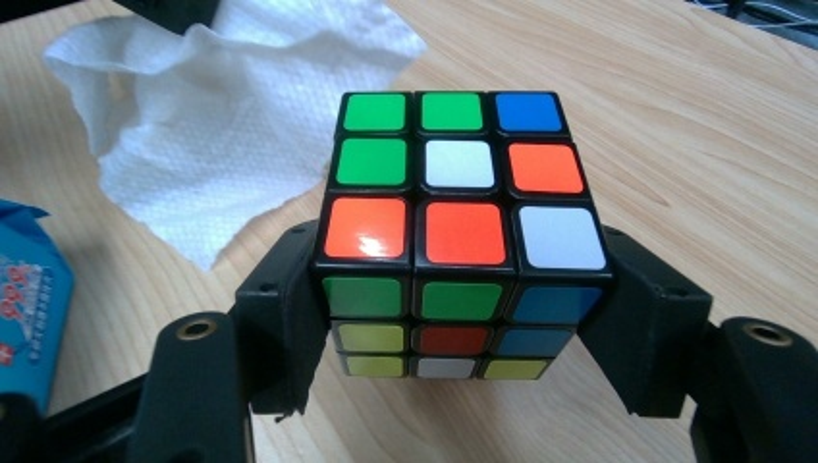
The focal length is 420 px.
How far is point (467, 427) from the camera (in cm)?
14.1
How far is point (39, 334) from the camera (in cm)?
14.7
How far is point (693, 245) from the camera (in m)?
0.18
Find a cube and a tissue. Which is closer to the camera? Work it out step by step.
Cube: pixel (462, 207), depth: about 7.4 cm
Tissue: pixel (226, 124), depth: about 19.0 cm
Comparison: 7.4 < 19.0
Closer to the camera: cube
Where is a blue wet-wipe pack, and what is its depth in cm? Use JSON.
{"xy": [29, 309], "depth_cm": 14.6}
